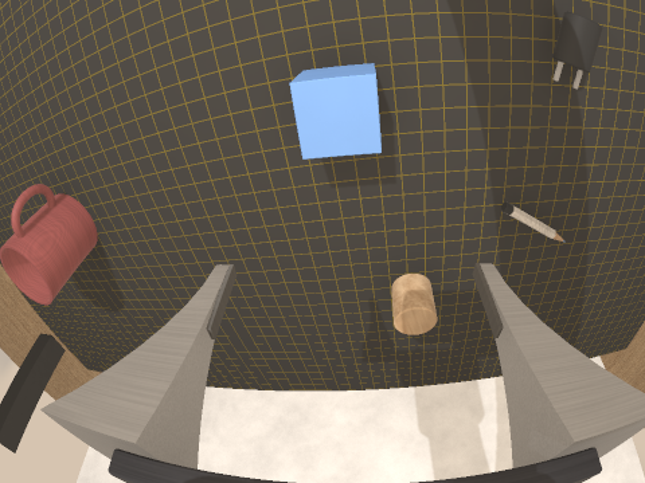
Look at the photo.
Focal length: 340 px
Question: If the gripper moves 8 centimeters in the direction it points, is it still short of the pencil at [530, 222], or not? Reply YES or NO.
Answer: YES

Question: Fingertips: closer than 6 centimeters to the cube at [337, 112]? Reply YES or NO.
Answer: NO

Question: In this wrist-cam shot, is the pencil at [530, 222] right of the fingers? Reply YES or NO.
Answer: YES

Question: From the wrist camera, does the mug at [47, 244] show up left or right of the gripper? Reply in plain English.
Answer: For alignment with the mug at [47, 244], the direction of travel is left.

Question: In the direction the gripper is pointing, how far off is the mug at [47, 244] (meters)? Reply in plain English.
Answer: Ignoring sideways offset, the mug at [47, 244] is ahead of the fingertips along the gripper's axis by 0.115 meters.

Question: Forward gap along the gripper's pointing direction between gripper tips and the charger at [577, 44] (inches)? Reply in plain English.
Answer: The remaining forward travel before the fingers are even with the charger at [577, 44] is 5.8 inches.

